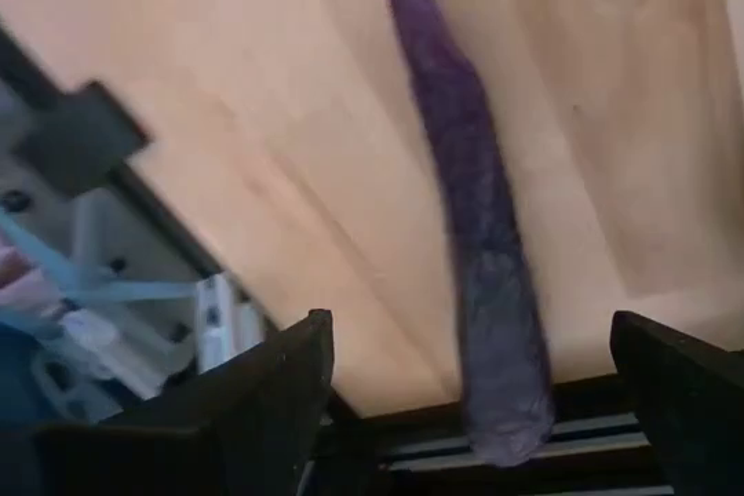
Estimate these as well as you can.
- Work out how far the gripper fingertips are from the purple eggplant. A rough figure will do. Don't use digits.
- two inches
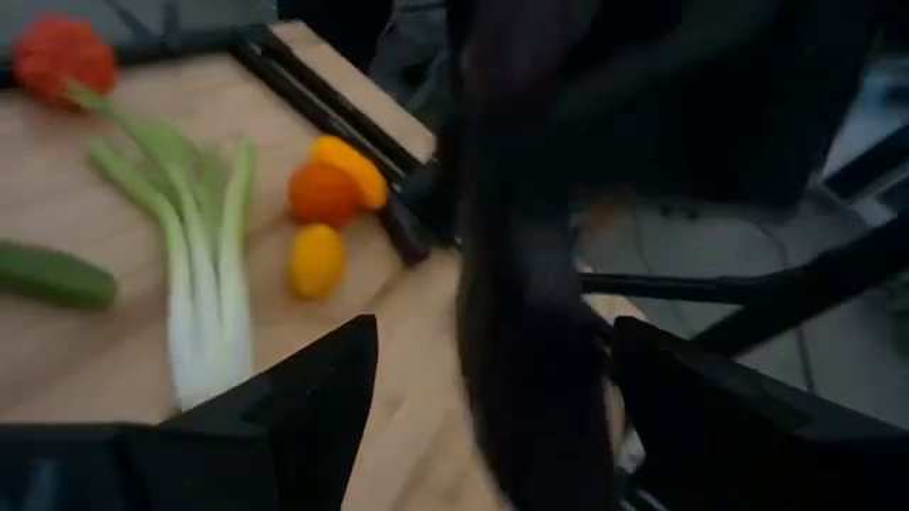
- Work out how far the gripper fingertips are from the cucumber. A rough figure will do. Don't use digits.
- fifteen inches
